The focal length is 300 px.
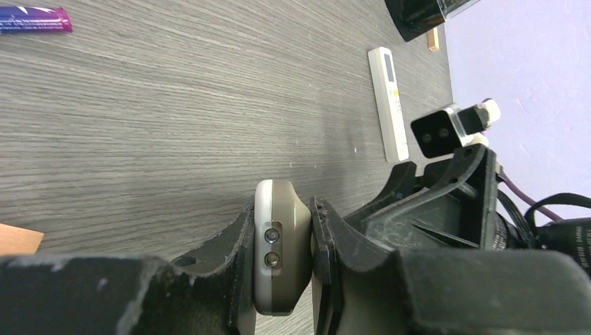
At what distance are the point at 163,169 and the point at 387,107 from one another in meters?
0.302

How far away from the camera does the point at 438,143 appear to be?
28.0 cm

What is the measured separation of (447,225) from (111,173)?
8.11 inches

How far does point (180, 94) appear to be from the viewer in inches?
7.32

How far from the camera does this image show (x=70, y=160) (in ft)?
0.457

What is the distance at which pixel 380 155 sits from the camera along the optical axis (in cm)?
39.3

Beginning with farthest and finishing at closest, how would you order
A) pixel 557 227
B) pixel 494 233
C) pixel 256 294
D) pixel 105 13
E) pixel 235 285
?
pixel 557 227 > pixel 494 233 > pixel 105 13 > pixel 256 294 > pixel 235 285

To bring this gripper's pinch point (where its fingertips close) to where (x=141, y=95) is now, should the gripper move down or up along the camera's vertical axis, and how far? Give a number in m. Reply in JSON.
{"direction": "up", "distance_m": 0.059}

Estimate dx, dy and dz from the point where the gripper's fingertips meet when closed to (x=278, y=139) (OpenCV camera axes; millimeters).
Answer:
(-11, -42, 99)

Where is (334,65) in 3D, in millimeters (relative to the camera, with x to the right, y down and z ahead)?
(42, -112, 329)

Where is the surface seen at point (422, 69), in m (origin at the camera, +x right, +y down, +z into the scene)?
(0.243, -0.189, 0.573)

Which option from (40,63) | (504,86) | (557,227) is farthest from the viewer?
(504,86)

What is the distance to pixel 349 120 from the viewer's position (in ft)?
1.119

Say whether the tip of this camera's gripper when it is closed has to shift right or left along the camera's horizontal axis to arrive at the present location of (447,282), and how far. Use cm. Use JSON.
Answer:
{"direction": "right", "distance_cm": 2.0}

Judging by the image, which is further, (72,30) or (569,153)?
(569,153)

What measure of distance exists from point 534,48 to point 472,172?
675 mm

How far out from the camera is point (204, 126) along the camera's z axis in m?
0.197

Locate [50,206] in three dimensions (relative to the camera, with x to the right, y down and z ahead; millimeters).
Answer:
(-109, 17, 132)

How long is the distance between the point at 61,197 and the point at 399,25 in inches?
20.12

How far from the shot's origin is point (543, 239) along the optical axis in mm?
234

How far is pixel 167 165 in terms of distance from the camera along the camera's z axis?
0.175 metres

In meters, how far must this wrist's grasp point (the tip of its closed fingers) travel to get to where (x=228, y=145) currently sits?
0.082

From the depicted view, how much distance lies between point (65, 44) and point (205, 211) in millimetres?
112

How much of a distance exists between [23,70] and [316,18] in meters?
0.256

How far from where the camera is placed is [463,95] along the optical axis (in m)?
0.759

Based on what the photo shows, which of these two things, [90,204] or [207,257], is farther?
[90,204]

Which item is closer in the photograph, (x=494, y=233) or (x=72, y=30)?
(x=72, y=30)
